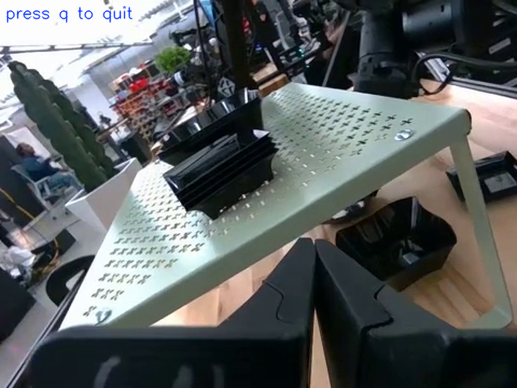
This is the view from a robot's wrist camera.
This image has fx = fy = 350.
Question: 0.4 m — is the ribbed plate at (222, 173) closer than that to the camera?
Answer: yes

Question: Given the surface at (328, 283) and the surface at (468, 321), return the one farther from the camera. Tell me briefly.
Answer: the surface at (468, 321)

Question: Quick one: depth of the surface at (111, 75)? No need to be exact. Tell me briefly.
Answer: Depth: 4.23 m.

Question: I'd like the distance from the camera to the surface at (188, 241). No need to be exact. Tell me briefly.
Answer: The camera is 0.21 m from the surface at (188, 241).

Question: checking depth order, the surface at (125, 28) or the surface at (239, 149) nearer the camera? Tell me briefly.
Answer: The nearer one is the surface at (239, 149).

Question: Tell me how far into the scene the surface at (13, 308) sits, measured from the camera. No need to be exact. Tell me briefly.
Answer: Depth: 3.47 m.

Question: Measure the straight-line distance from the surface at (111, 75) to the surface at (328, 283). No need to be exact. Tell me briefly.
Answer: About 4.71 m.

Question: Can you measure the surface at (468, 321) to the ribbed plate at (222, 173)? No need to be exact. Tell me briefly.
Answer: Approximately 0.21 m.

